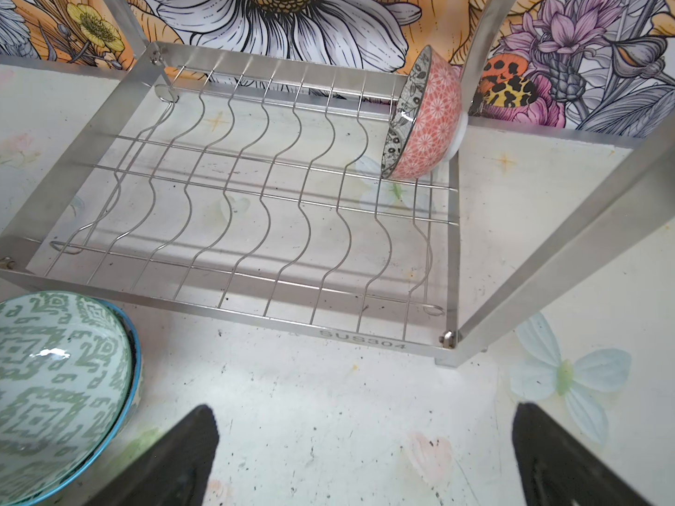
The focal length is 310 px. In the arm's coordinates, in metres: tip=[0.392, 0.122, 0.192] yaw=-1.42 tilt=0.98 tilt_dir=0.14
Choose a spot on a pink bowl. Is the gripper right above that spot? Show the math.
Pink bowl: at (427, 118)
Spot straight below the gripper: (358, 428)
Error right in the image ≈ 0.054 m
Error up in the image ≈ 0.205 m
Image right, in the arm's axes = (cos(yaw), sin(yaw)) = (cos(-1.42), sin(-1.42)) = (0.150, -0.989)
Image up, in the arm's axes = (-sin(yaw), cos(yaw)) = (0.989, 0.150)
Move = error right × image right + error up × image up = 0.054 × (0.150, -0.989) + 0.205 × (0.989, 0.150) = (0.211, -0.023) m
Target = tip + move = (0.392, 0.122) + (0.211, -0.023) = (0.603, 0.099) m
Distance to move = √(0.211² + (-0.023)²) = 0.212 m
Lined up (within 0.02 m)? 0.212 ≥ 0.02, so no
